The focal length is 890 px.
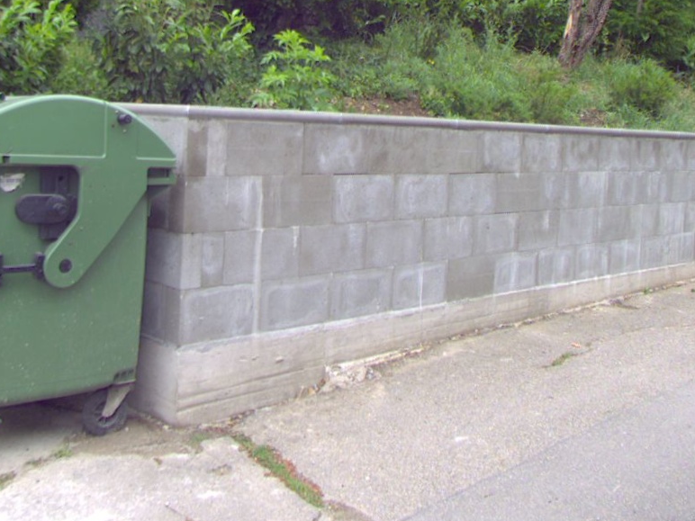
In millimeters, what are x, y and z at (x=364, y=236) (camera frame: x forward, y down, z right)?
(4882, -129, 84)

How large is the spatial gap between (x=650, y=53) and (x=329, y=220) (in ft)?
30.9

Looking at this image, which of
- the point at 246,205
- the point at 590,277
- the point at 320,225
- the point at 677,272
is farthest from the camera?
the point at 677,272

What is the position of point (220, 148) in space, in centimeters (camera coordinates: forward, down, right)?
(410, -50, -59)

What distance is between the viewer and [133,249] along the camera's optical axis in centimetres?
379

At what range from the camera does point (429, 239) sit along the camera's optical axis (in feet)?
17.4

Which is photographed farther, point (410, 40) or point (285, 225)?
point (410, 40)

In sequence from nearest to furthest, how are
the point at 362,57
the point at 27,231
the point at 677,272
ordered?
the point at 27,231
the point at 677,272
the point at 362,57

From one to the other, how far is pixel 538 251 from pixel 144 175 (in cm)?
330

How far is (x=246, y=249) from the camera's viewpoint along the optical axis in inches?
169

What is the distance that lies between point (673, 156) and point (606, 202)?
43.6 inches

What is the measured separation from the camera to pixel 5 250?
334cm

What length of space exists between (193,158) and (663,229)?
4718mm

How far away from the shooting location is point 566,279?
21.2ft

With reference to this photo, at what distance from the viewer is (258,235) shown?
14.2ft

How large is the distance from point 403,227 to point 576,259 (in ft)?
6.33

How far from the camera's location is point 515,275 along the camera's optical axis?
6.01 meters

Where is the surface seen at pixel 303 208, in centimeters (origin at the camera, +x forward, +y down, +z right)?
(453, -25, -23)

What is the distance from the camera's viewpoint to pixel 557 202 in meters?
6.31

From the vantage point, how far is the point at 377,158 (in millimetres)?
4915

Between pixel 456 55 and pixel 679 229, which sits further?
pixel 456 55

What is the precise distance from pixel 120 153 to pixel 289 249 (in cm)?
118

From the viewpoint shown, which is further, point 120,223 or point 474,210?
point 474,210
